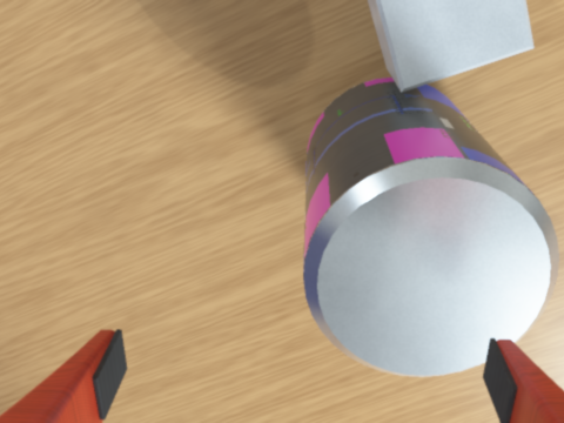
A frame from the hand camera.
Which is nearer to us in this shot, the spot at (99,34) or the can at (418,234)? The can at (418,234).
What is the range offset of the spot at (456,380) behind the spot at (515,100)? 67 mm.
For this image, determine the depth of the spot at (197,96). 254 mm.
Depth-wise, how much farther is the spot at (172,234) than the spot at (440,244)? 128 mm.
